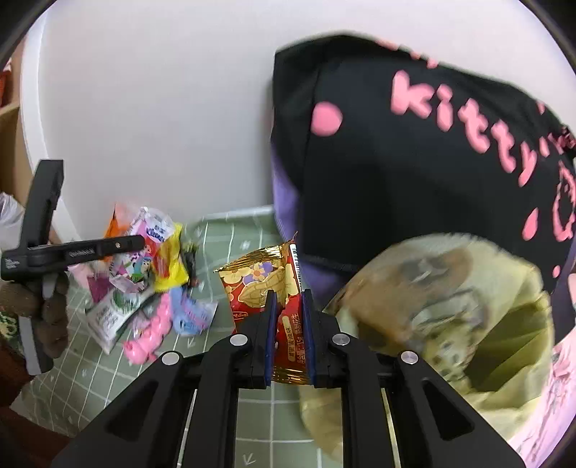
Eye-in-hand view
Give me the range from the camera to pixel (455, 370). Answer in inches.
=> 4.2
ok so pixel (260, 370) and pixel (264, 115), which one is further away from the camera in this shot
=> pixel (264, 115)
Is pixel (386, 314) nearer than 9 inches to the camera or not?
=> yes
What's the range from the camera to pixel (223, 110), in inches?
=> 11.1
